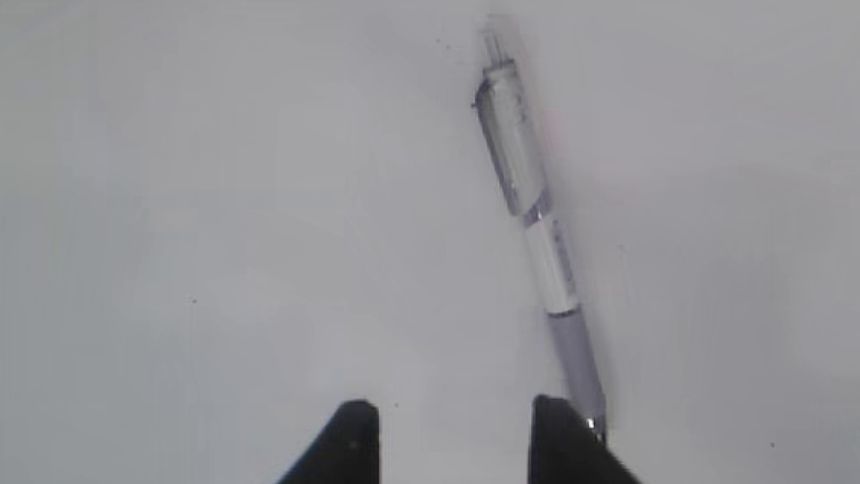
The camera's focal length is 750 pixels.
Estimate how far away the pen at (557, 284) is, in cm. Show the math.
Real size: about 14.0 cm
Edge pixels: (481, 40), (604, 435)
Apparent size = sqrt((604 - 481)^2 + (435 - 40)^2) = 414 px
Distance = focal length * real size / apparent size = 750 * 14.0 / 414 = 25.4 cm
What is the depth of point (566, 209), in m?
0.25
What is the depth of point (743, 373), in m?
0.26
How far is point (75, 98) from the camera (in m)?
0.24
